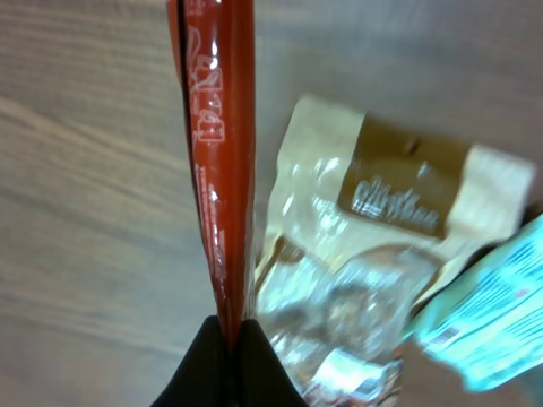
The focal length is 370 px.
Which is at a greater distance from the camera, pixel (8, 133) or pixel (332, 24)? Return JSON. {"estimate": "pixel (8, 133)"}
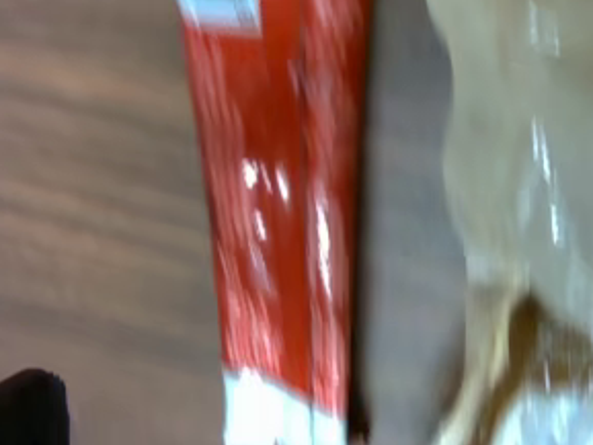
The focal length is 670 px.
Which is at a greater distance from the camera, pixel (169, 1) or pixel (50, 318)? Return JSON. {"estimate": "pixel (50, 318)"}
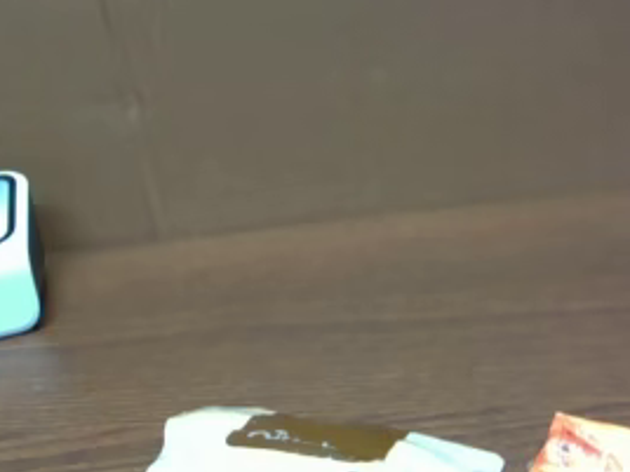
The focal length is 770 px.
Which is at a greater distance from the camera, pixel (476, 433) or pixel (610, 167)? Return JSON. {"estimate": "pixel (610, 167)"}
